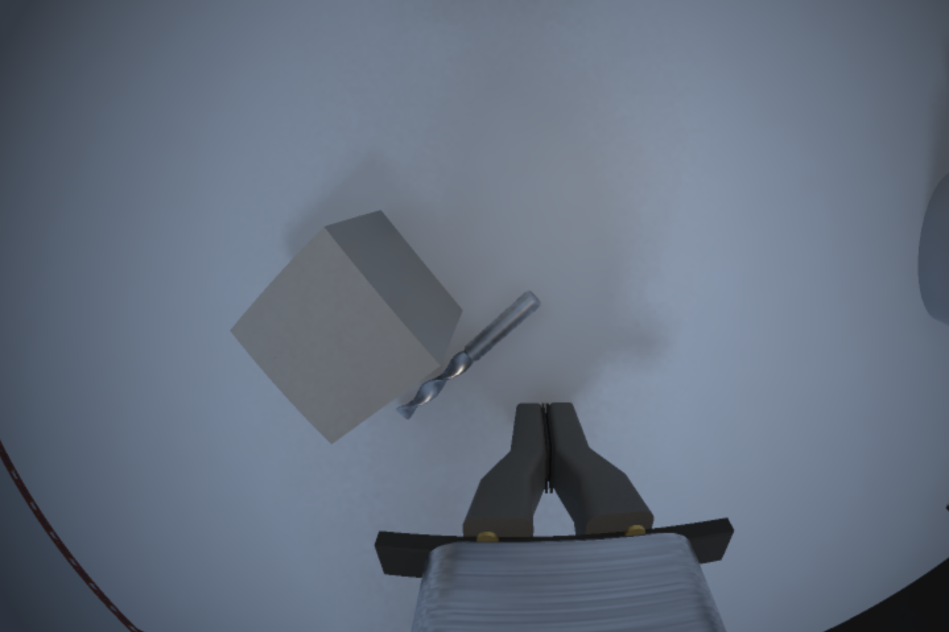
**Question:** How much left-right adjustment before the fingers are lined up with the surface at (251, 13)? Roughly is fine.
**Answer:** 11 centimeters left.

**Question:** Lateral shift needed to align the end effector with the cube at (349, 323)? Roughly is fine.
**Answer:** Approximately 5 centimeters left.

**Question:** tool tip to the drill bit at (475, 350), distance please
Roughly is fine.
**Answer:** approx 4 centimeters

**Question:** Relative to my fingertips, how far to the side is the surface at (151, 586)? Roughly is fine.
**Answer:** Roughly 36 centimeters left.

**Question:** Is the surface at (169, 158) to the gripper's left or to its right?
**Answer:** Left for the surface at (169, 158).

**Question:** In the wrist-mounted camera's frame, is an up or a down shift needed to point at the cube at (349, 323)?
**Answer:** Direction: up.

